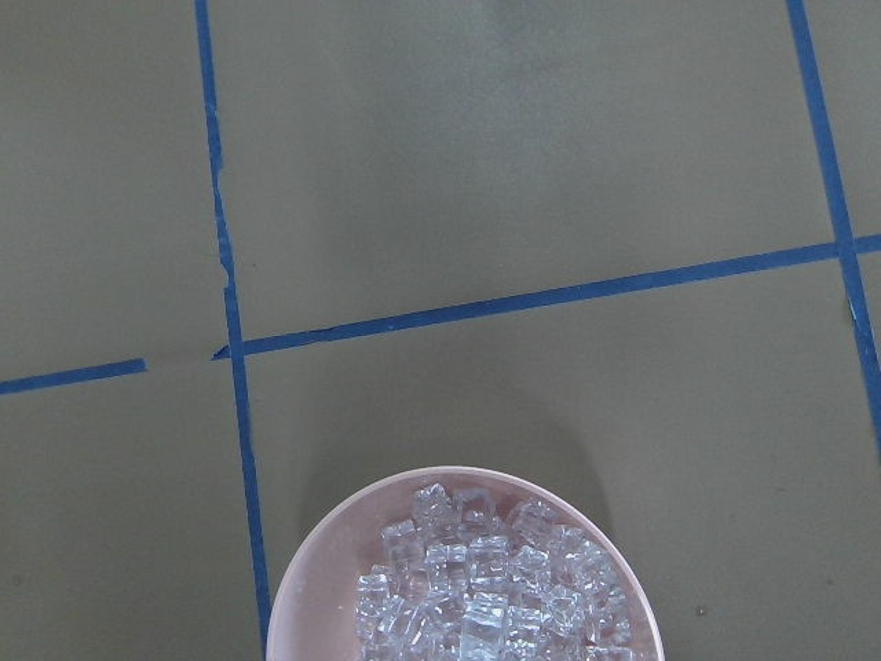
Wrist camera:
(1) How wide should I open the fingers to get around the ice near column 487, row 551? I need it in inches.
Solution: 0.9 inches
(2) Not the pixel distance, the real one: how far is the pink bowl near column 313, row 612 from the ice near column 487, row 551? I need it in inches.
Solution: 4.2 inches
(3) Find the distance between the ice near column 487, row 551 and the camera. I need it in inches.
Solution: 14.9 inches
